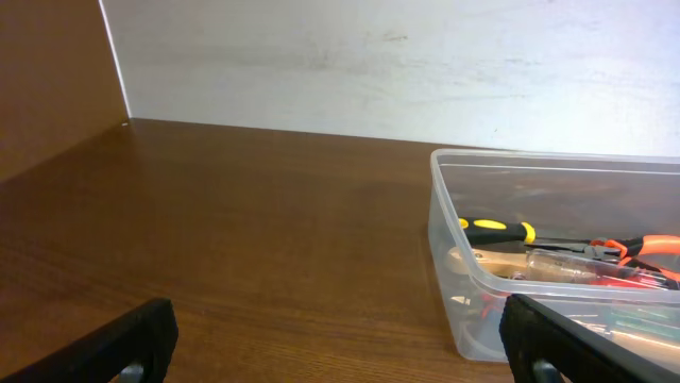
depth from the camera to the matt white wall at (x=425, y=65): 55.0 centimetres
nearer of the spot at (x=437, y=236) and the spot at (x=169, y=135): The spot at (x=437, y=236)
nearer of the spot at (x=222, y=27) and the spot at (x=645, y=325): The spot at (x=645, y=325)
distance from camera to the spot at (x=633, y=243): 33.0 centimetres
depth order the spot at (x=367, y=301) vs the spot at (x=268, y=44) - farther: The spot at (x=268, y=44)
